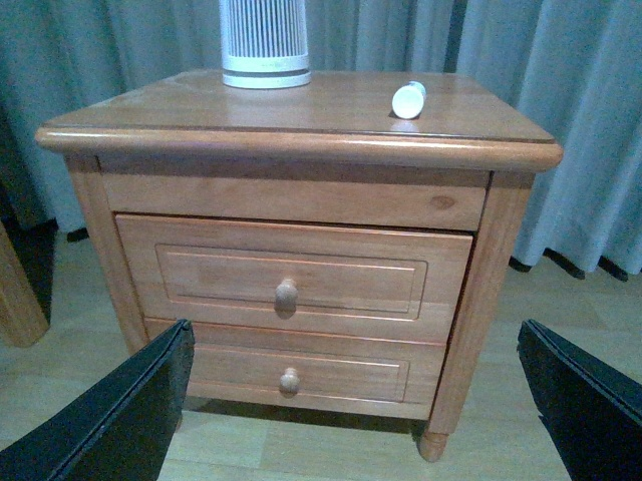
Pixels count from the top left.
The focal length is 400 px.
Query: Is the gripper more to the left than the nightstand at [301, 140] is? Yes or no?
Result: No.
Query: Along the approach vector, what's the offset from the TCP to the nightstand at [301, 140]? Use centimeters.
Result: 26.9
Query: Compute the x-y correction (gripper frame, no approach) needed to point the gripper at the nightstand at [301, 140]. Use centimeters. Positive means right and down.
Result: [-2.6, 2.5]
